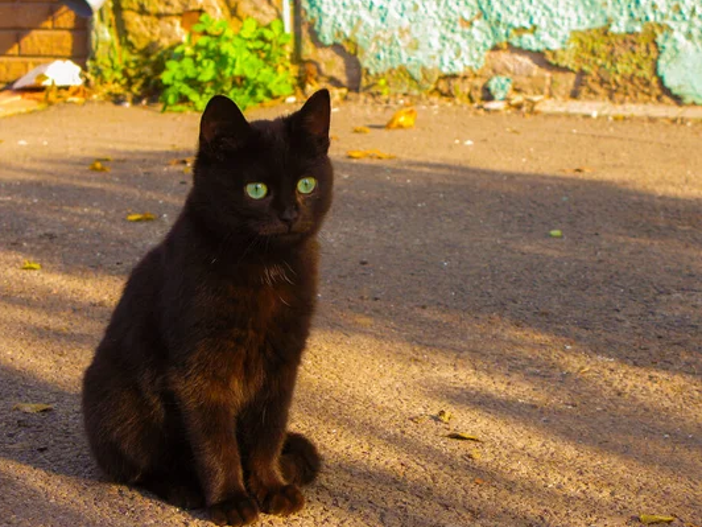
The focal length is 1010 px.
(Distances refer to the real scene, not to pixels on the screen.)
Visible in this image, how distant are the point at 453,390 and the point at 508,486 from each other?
784 mm

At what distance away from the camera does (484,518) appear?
2.80 m

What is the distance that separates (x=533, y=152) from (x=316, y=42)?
8.78ft

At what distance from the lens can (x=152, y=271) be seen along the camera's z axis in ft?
9.74

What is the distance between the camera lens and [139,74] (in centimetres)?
978

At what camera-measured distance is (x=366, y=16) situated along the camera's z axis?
30.3 feet

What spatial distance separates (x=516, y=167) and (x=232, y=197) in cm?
483

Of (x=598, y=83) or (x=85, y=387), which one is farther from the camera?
(x=598, y=83)

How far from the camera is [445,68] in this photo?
9308 mm

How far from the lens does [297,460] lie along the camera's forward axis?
3042 mm

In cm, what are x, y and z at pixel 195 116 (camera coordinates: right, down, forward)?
(-139, -131, 906)

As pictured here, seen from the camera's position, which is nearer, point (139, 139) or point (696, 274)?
point (696, 274)

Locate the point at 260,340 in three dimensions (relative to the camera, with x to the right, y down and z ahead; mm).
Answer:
(-249, 211, 2791)

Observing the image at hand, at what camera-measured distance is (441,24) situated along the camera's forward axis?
917 centimetres

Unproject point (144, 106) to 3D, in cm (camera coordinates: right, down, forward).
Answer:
(-194, -147, 949)

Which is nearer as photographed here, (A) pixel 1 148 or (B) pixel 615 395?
(B) pixel 615 395

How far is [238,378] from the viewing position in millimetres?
2803

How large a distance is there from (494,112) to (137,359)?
22.2 ft

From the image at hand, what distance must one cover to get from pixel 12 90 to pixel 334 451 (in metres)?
8.06

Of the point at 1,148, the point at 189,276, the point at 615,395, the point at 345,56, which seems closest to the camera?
the point at 189,276

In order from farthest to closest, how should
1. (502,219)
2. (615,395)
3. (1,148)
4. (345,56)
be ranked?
(345,56)
(1,148)
(502,219)
(615,395)

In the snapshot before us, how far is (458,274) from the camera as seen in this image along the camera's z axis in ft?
16.7

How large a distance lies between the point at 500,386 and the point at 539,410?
245 millimetres
